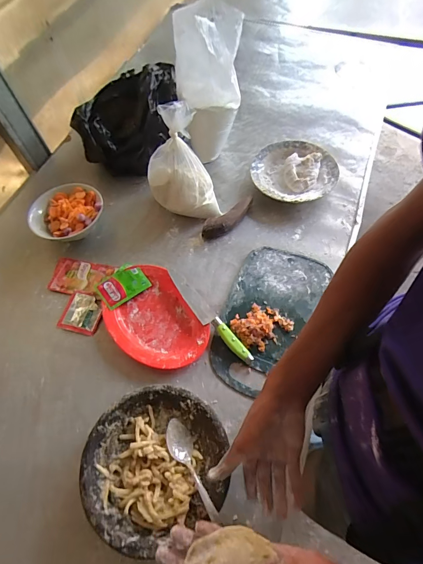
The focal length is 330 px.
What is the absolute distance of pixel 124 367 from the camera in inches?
22.37

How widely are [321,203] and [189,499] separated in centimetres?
64.2

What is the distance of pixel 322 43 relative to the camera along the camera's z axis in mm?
1070

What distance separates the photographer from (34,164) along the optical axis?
818mm

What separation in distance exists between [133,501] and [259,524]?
0.582ft

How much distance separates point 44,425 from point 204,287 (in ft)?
1.182

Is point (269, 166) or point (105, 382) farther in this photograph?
point (269, 166)

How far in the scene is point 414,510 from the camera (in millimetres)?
285

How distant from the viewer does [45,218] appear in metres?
0.695

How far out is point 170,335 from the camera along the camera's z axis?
59.9cm

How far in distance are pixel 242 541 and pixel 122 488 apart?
21.4 centimetres

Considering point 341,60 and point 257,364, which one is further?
point 341,60

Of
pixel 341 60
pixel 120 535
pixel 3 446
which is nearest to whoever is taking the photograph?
pixel 120 535

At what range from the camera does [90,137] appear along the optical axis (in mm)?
737

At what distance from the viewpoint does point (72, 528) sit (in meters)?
0.461

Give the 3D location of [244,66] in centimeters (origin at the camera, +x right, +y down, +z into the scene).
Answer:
(10.4, -67.8, 102.8)

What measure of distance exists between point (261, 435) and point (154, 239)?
464 mm

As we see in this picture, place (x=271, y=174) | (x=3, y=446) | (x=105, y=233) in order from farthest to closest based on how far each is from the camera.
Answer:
(x=271, y=174), (x=105, y=233), (x=3, y=446)

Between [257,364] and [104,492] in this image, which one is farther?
[257,364]

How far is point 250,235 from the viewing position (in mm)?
721

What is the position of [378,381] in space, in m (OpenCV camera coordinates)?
(0.164, 0.098, 0.321)

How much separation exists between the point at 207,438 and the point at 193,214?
1.486 feet

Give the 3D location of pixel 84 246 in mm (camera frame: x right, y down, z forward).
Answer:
(-274, -77, 703)
